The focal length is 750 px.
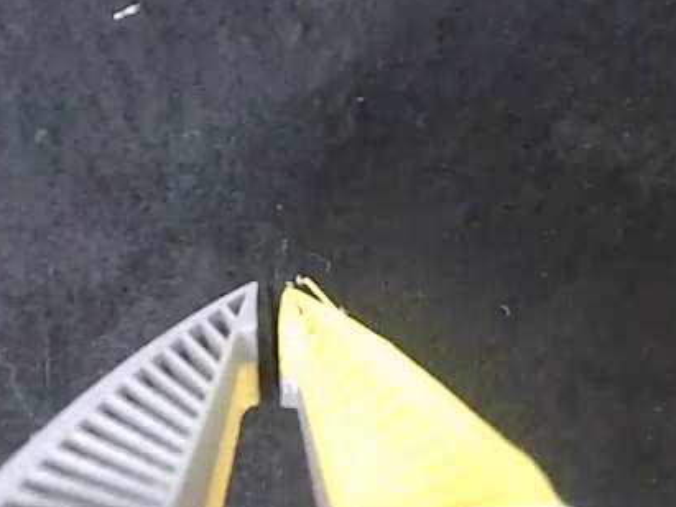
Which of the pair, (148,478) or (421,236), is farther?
(421,236)

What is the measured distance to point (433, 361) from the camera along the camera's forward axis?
0.456 ft

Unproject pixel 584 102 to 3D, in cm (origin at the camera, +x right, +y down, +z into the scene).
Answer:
(4.0, -2.4, 12.1)

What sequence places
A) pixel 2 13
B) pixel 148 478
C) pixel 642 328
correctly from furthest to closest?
pixel 642 328
pixel 2 13
pixel 148 478

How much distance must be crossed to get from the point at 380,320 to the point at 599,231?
41 millimetres

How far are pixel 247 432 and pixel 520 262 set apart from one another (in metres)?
0.06

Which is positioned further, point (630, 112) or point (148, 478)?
point (630, 112)

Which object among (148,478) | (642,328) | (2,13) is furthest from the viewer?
(642,328)

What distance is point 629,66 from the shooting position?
12.0cm

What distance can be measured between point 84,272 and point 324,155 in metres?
0.05

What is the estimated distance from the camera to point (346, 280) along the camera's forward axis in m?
0.13

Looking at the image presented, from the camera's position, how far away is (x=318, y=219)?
0.13 meters

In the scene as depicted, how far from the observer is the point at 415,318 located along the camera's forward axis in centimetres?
13.5

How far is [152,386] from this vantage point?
10.3 cm

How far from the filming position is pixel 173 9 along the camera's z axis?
0.371 ft

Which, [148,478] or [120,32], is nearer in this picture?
[148,478]

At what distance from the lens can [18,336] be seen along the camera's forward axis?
13.4 cm

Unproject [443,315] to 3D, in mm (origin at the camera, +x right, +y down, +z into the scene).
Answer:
(19, 11, 135)

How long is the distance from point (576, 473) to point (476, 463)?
0.218 feet

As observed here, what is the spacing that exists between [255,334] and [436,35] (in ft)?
0.18

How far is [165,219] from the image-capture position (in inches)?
4.98

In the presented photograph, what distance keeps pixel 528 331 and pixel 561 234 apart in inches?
0.75

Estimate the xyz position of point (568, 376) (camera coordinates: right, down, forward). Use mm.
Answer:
(42, 22, 141)
